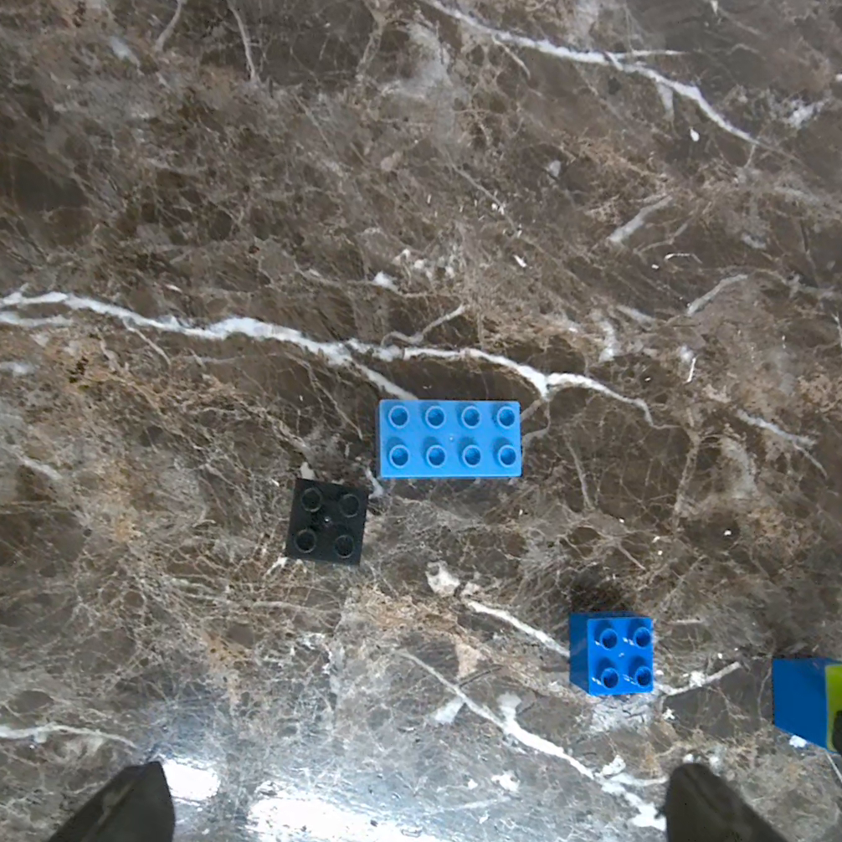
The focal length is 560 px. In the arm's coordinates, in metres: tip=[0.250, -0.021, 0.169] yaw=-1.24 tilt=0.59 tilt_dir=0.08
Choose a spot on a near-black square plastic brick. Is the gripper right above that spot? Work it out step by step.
Near-black square plastic brick: at (326, 506)
Going straight down, the gripper lands at: (350, 633)
Gap right in the picture: about -0.012 m
Gap up in the picture: about 0.053 m
Picture right, in the arm's axes = (cos(yaw), sin(yaw)) = (cos(-1.24), sin(-1.24)) = (0.325, -0.946)
Picture up, in the arm's axes = (-sin(yaw), cos(yaw)) = (0.946, 0.325)
Move = gap right * picture right + gap up * picture up = -0.012 * (0.325, -0.946) + 0.053 * (0.946, 0.325) = (0.046, 0.029) m
New position = tip + move = (0.250, -0.021) + (0.046, 0.029) = (0.296, 0.008) m
Distance to move = sqrt(0.046^2 + 0.029^2) = 0.054 m
Lined up (within 0.02 m)? 0.054 >= 0.02, so no
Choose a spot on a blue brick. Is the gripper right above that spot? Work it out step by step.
Blue brick: at (438, 437)
Going straight down, the gripper lands at: (350, 633)
Gap right in the picture: about 0.036 m
Gap up in the picture: about 0.082 m
Picture right, in the arm's axes = (cos(yaw), sin(yaw)) = (cos(-1.24), sin(-1.24)) = (0.325, -0.946)
Picture up, in the arm's axes = (-sin(yaw), cos(yaw)) = (0.946, 0.325)
Move = gap right * picture right + gap up * picture up = 0.036 * (0.325, -0.946) + 0.082 * (0.946, 0.325) = (0.089, -0.007) m
New position = tip + move = (0.250, -0.021) + (0.089, -0.007) = (0.339, -0.028) m
Distance to move = sqrt(0.089^2 + (-0.007)^2) = 0.089 m
Lined up (within 0.02 m)? 0.089 >= 0.02, so no
